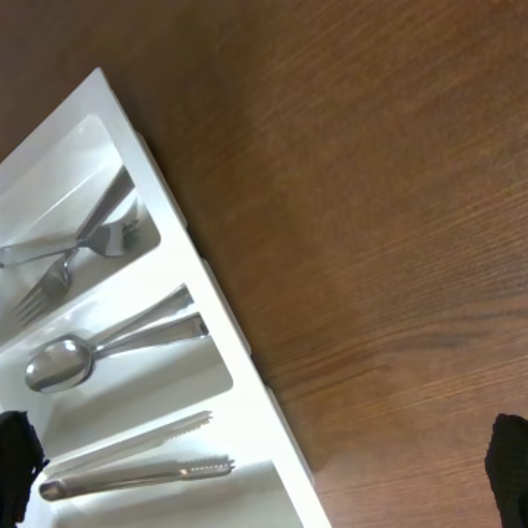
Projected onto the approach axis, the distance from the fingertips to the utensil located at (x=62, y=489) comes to 9.8 inches.
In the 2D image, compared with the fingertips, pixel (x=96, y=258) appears higher.
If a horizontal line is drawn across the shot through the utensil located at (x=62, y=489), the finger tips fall above it.
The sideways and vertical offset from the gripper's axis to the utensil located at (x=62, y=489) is 7.4 inches left and 12.3 inches down.
